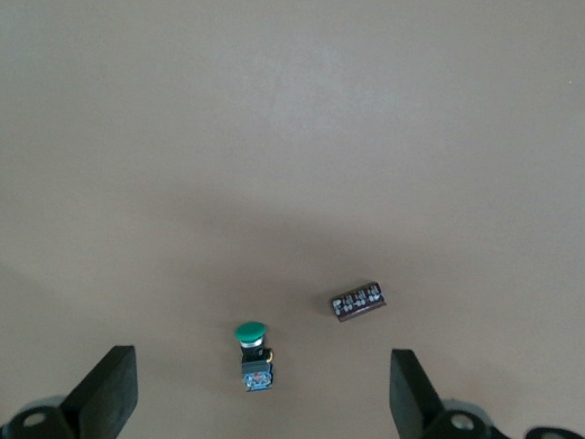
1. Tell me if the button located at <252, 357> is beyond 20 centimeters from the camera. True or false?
true
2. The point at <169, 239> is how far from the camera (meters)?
about 0.548 meters
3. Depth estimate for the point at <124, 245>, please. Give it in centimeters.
about 55.1 centimeters
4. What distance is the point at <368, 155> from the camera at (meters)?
about 0.523 meters
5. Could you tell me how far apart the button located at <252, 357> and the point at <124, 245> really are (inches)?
about 8.4 inches
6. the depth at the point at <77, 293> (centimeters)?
about 56.4 centimeters
